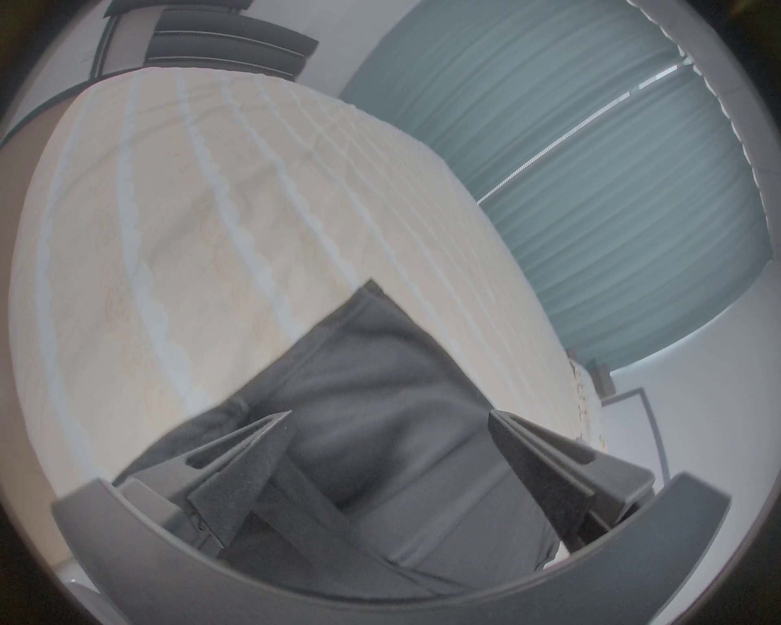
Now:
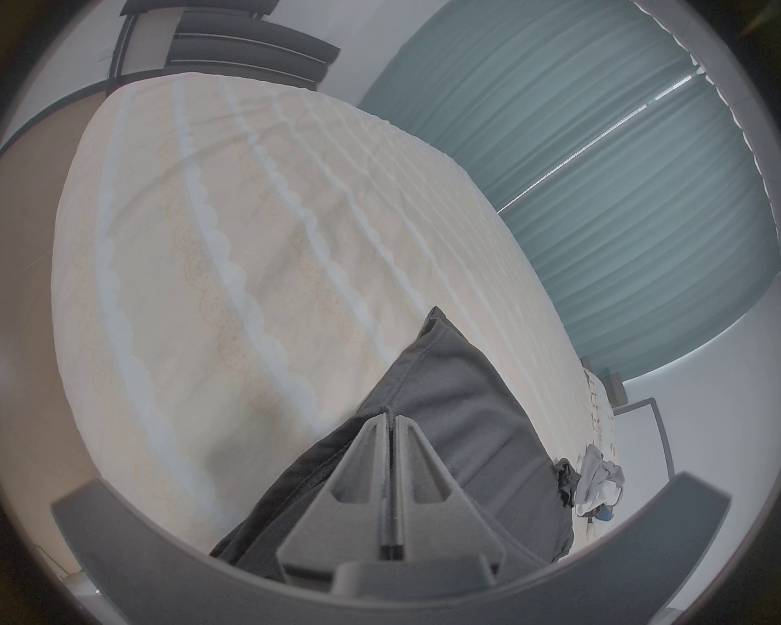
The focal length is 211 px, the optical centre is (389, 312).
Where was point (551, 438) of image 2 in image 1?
hidden
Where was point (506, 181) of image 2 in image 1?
[486, 170]
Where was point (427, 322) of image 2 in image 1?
[355, 295]
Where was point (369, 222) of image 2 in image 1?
[299, 190]
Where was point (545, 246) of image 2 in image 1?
[527, 235]
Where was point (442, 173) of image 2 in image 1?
[412, 156]
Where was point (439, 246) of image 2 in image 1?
[389, 219]
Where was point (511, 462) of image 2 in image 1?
[472, 463]
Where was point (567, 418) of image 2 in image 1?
[550, 409]
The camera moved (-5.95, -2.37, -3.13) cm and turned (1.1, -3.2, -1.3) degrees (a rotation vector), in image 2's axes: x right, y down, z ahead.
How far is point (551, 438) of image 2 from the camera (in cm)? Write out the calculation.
Same point in image 1: hidden, so can't triangulate
Depth ≈ 32.8 cm
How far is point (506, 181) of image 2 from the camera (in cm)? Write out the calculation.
Same point in image 1: (486, 170)
Lens distortion: too large to triangulate
Depth ≈ 120.2 cm
